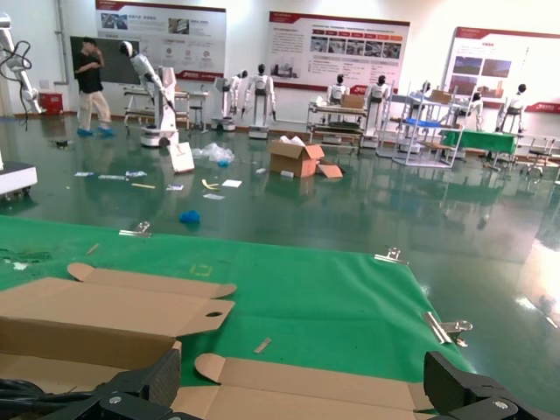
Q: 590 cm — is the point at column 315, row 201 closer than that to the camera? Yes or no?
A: yes
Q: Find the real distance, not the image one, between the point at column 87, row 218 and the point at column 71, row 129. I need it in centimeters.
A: 395.0 cm
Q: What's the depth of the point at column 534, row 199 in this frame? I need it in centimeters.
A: 423.6 cm
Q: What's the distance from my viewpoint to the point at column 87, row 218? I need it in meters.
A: 2.730 m
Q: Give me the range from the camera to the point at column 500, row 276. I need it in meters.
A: 2.287 m
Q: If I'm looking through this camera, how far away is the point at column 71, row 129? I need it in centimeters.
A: 578.8 cm
